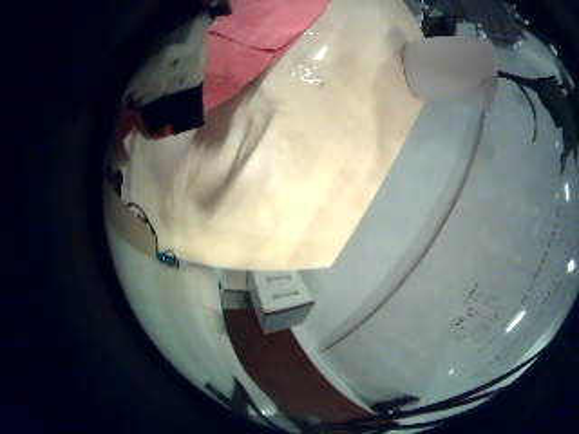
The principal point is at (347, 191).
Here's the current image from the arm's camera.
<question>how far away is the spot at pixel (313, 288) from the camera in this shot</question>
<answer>98.5 centimeters</answer>
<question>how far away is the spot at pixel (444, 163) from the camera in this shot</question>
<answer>63.5 centimeters</answer>
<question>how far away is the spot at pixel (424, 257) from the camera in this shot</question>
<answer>58.6 centimeters</answer>
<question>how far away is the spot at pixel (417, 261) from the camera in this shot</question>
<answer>61.1 centimeters</answer>
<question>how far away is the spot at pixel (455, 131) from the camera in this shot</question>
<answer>61.4 centimeters</answer>
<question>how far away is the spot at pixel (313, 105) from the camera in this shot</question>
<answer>17.4 centimeters</answer>
